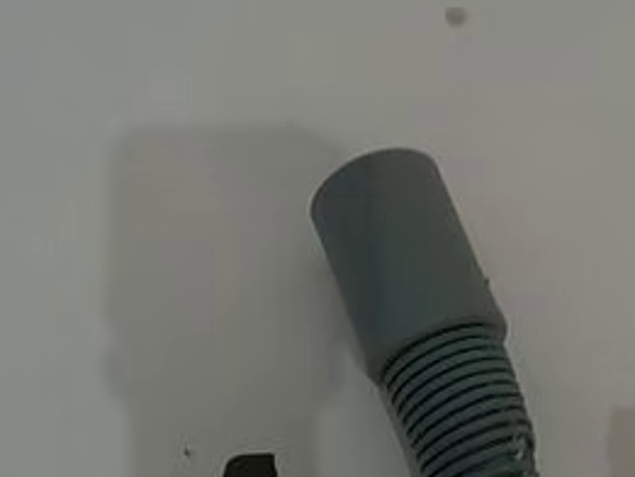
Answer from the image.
(1) Who's farther from the camera here, point (470,130) or point (626,441)?
Solution: point (470,130)
(2) How far from the camera would you say point (385,449) is (centimeters)? Digits only.
Solution: 18.2
(3) How far from the camera would you say point (69,130) is (centimeters)? Digits only.
Solution: 21.8
(4) distance camera point (626,212)
In centimeters, please. Digits only.
Solution: 19.8
